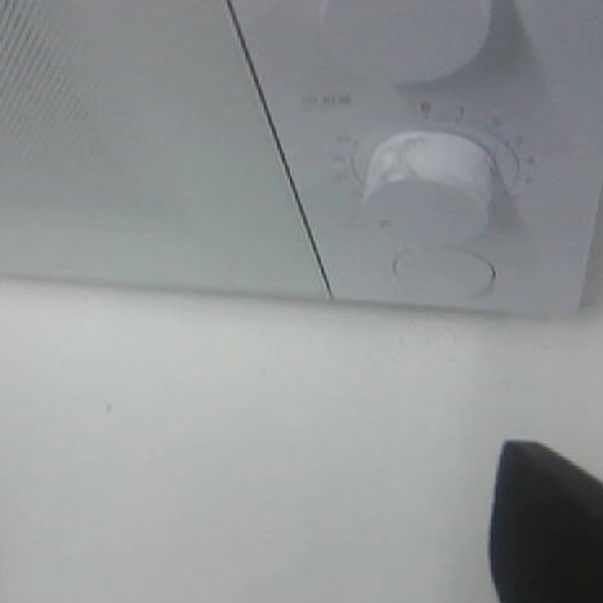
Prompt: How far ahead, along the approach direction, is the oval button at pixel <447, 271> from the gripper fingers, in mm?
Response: About 168 mm.

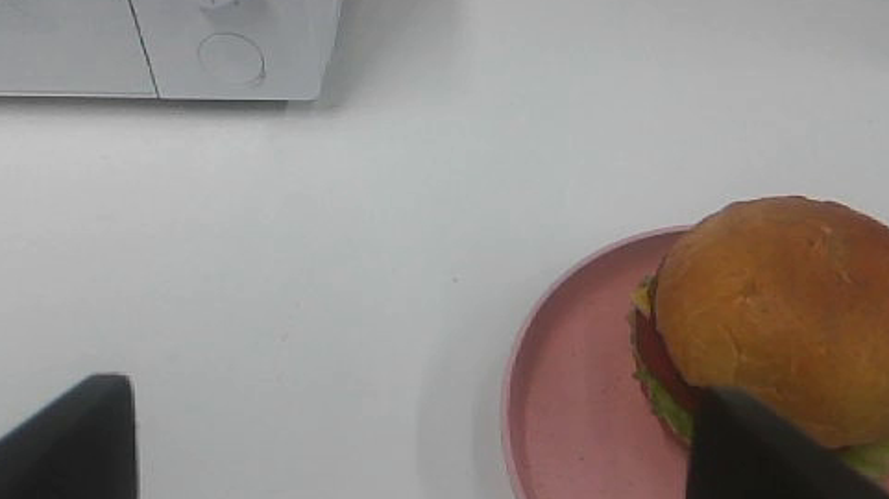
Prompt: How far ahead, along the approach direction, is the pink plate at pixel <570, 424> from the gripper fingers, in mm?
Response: About 225 mm.

